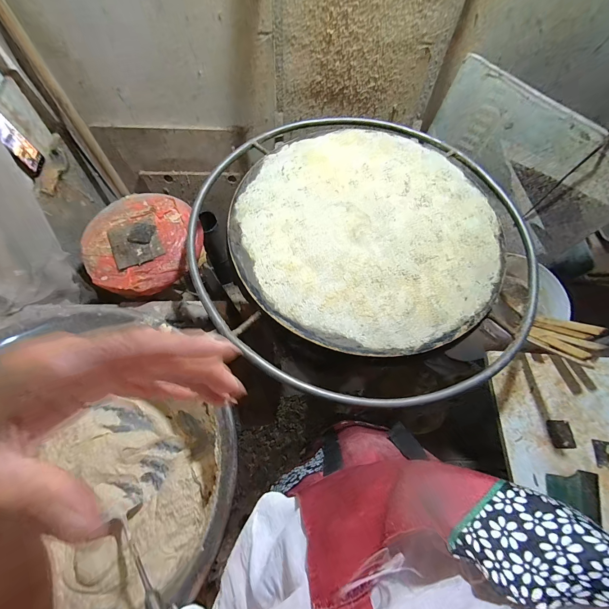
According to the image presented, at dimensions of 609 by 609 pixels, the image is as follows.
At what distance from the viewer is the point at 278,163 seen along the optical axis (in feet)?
2.46

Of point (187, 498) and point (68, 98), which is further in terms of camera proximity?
point (68, 98)

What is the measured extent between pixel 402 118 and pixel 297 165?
19.74 inches

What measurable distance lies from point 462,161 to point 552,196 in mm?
300

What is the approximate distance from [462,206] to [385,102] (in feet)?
1.62

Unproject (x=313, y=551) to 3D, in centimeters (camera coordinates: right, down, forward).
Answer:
(0.6, 17.8, 20.9)

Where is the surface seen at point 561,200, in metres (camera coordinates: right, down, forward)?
(0.755, -0.307, 0.852)

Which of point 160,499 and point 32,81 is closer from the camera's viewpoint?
point 160,499

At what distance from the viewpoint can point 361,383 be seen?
1317 millimetres

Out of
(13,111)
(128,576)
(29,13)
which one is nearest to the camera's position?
(128,576)

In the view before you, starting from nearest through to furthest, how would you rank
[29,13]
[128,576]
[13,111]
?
1. [128,576]
2. [29,13]
3. [13,111]

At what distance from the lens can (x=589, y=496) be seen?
632mm

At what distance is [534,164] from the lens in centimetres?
85.9

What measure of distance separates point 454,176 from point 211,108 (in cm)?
76.8

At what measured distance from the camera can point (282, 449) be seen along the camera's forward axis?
1.25 m

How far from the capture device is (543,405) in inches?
28.07

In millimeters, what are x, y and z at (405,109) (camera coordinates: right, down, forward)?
(334, -645, 956)

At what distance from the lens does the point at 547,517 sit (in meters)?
0.22

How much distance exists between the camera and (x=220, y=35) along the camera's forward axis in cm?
76.8

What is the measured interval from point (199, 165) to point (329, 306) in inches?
33.74

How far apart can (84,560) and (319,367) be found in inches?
37.14

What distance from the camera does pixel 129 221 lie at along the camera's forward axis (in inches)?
31.74
